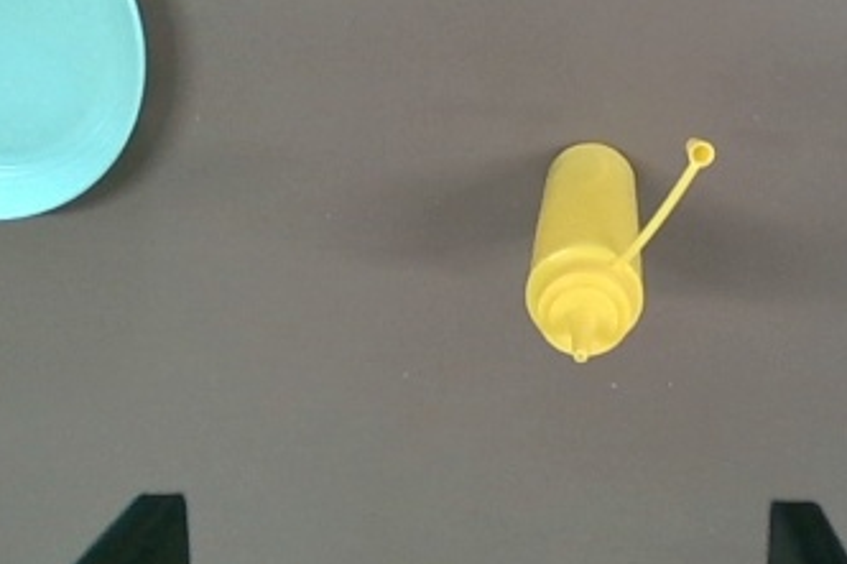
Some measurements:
- depth to the yellow bottle at <582, 292>: 36 cm
- required lateral move for the yellow bottle at <582, 292>: Right
